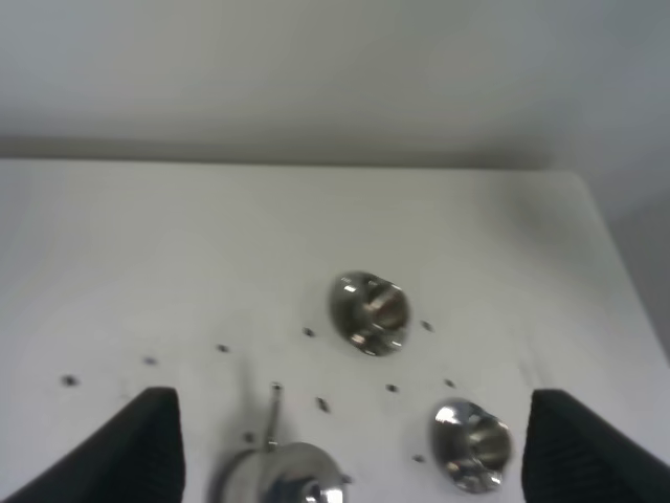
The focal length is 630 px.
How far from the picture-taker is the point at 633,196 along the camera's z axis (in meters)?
1.167

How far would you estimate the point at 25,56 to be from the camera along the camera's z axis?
0.551m

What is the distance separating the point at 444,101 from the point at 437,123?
0.042 m

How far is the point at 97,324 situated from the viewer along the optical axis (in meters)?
0.556

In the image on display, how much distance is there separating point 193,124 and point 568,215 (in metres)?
0.568

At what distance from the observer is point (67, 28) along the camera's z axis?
0.537 m

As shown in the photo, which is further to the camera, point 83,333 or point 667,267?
point 667,267

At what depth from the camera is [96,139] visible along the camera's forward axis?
671 mm

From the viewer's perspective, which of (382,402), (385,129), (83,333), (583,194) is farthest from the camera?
(583,194)

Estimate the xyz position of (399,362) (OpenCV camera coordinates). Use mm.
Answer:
(71, 122, 687)

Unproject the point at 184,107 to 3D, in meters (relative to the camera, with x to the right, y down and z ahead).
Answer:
(-0.154, -0.146, 0.661)

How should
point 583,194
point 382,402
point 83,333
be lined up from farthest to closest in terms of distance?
point 583,194 → point 382,402 → point 83,333

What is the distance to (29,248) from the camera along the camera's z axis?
55.8 centimetres

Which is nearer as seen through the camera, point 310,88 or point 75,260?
point 75,260

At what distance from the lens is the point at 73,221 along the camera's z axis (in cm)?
58.7

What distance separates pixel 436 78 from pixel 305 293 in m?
0.290

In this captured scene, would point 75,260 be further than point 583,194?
No

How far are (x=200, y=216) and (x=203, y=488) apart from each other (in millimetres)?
261

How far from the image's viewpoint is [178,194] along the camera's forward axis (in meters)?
0.651

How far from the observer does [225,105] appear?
67.5cm

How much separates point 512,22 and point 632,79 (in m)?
0.262

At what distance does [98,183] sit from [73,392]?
0.201 metres

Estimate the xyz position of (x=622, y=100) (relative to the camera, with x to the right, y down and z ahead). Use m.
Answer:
(0.398, -0.205, 0.887)
